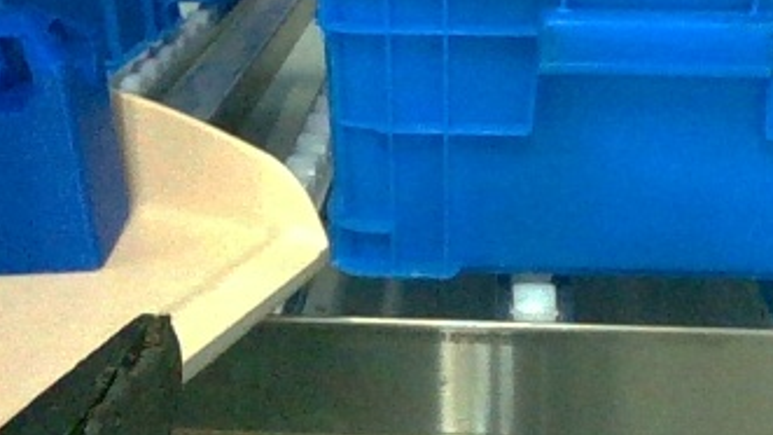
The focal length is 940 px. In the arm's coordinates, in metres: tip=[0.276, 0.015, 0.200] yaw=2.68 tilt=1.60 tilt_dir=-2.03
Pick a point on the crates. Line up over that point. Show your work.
Crates: at (652, 59)
Spot straight below the gripper: below the picture
Error right in the picture ≈ 0.076 m
Error up in the picture ≈ 0.287 m
Picture right, in the arm's axes = (cos(yaw), sin(yaw)) = (cos(2.68), sin(2.68)) = (-0.895, 0.445)
Picture up, in the arm's axes = (-sin(yaw), cos(yaw)) = (-0.445, -0.895)
Move = error right × picture right + error up × picture up = 0.076 × (-0.895, 0.445) + 0.287 × (-0.445, -0.895) = (-0.196, -0.223) m
New position = tip + move = (0.276, 0.015) + (-0.196, -0.223) = (0.080, -0.208) m
Distance to move = √((-0.196)² + (-0.223)²) = 0.297 m
Lined up already (within 0.02 m)? 0.297 ≥ 0.02, so no
